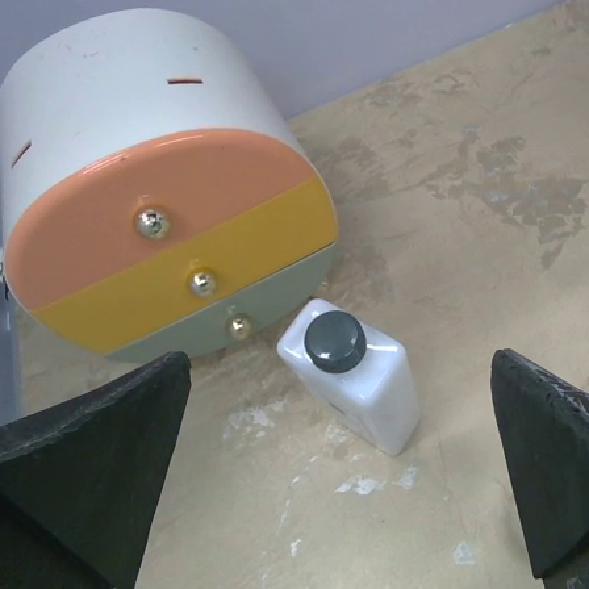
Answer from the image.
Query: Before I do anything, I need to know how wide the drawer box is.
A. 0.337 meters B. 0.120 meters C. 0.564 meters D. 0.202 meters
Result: D.
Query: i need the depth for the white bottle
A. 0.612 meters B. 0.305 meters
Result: B.
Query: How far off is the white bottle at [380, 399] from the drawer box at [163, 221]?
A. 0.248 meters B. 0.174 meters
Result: B.
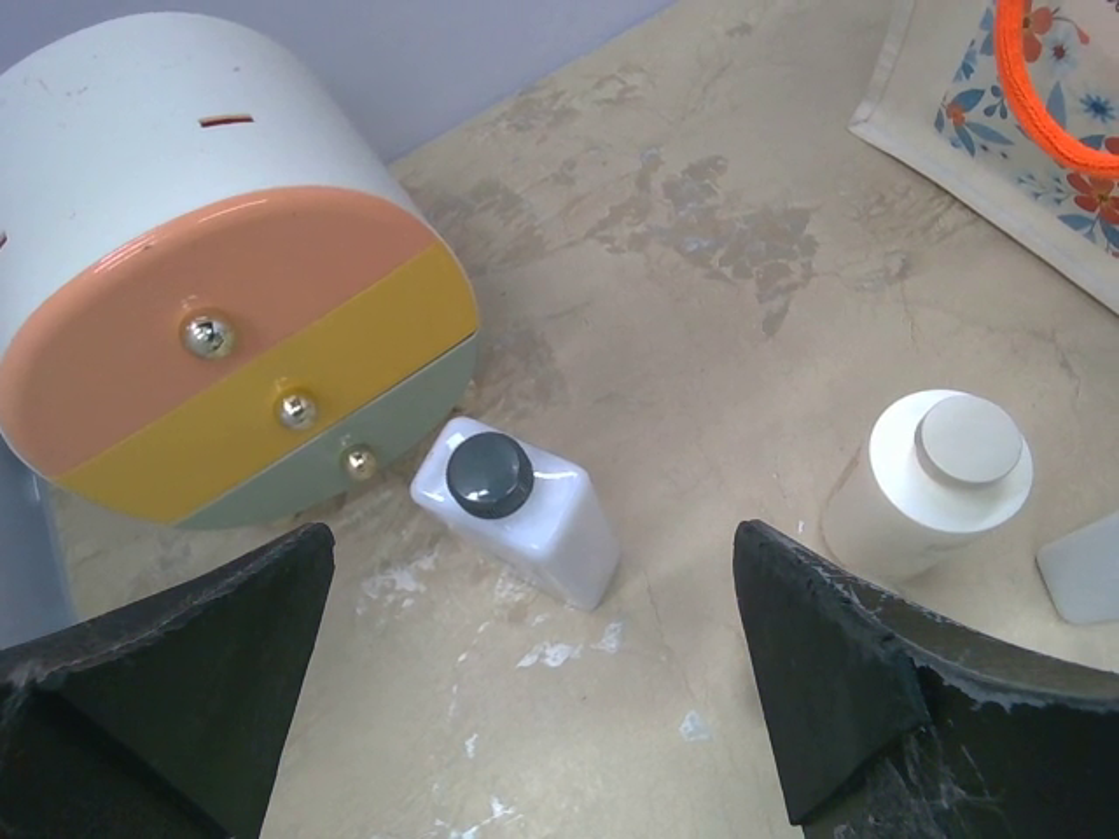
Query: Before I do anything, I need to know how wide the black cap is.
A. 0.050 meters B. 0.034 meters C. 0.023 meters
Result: B.
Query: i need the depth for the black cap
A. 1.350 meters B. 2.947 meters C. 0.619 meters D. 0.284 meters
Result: D.
